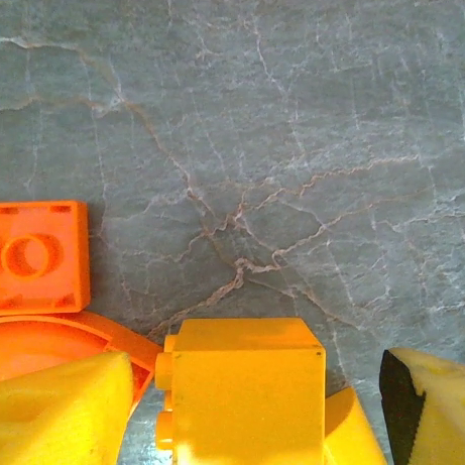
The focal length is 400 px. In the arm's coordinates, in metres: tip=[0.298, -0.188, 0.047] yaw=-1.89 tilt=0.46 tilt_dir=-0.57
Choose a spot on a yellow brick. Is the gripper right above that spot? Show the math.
Yellow brick: at (245, 389)
Where the gripper would land: (249, 364)
Gap right in the picture ~ -0.001 m
Gap up in the picture ~ -0.006 m
Picture right, in the arm's axes = (cos(yaw), sin(yaw)) = (cos(-1.89), sin(-1.89)) = (-0.314, -0.949)
Picture up, in the arm's axes = (-sin(yaw), cos(yaw)) = (0.949, -0.314)
Move = gap right * picture right + gap up * picture up = -0.001 * (-0.314, -0.949) + (-0.006) * (0.949, -0.314) = (-0.005, 0.003) m
Target = tip + move = (0.298, -0.188) + (-0.005, 0.003) = (0.293, -0.185) m
Distance to move = sqrt((-0.005)**2 + 0.003**2) = 0.006 m
Lined up (within 0.02 m)? 0.006 < 0.02, so yes
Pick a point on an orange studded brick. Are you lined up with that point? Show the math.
Orange studded brick: at (4, 256)
Where the gripper would land: (249, 364)
Gap right in the picture ~ -0.066 m
Gap up in the picture ~ 0.028 m
Picture right, in the arm's axes = (cos(yaw), sin(yaw)) = (cos(-1.89), sin(-1.89)) = (-0.314, -0.949)
Picture up, in the arm's axes = (-sin(yaw), cos(yaw)) = (0.949, -0.314)
Move = gap right * picture right + gap up * picture up = -0.066 * (-0.314, -0.949) + 0.028 * (0.949, -0.314) = (0.047, 0.054) m
Target = tip + move = (0.298, -0.188) + (0.047, 0.054) = (0.345, -0.134) m
Distance to move = sqrt(0.047**2 + 0.054**2) = 0.072 m
Lined up (within 0.02 m)? 0.072 >= 0.02, so no
